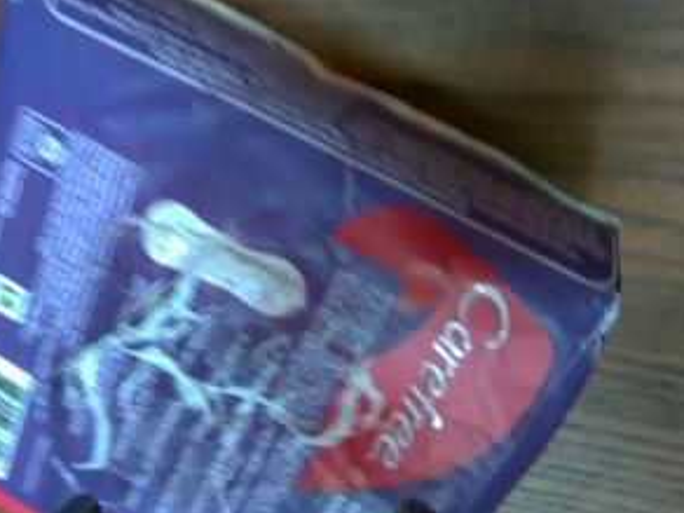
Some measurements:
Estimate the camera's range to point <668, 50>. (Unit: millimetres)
163 millimetres
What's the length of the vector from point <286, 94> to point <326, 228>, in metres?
0.024 metres
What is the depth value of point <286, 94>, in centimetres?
13.0 centimetres
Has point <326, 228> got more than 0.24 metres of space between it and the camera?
no
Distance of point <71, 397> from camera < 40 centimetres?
yes
